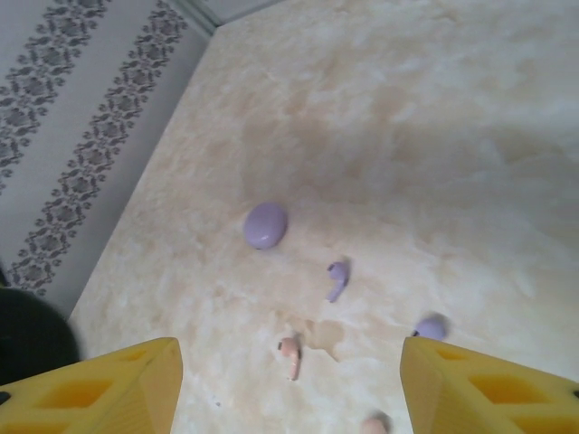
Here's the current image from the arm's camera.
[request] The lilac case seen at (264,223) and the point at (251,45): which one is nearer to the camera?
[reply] the lilac case seen at (264,223)
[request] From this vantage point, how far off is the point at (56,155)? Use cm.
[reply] 63.1 cm
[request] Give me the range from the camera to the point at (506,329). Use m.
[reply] 0.205 m
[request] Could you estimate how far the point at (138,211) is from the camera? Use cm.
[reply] 61.1 cm
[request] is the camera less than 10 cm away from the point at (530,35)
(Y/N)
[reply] N
